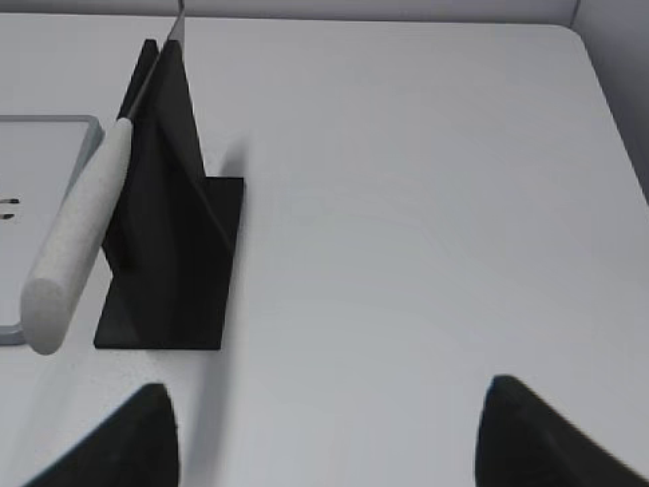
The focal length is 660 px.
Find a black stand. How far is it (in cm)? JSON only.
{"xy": [169, 244], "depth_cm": 39.6}
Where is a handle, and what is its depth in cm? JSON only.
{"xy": [54, 288], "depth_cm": 25.1}
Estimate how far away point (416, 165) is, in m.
0.52
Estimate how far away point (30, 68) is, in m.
0.59
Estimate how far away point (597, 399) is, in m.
0.39
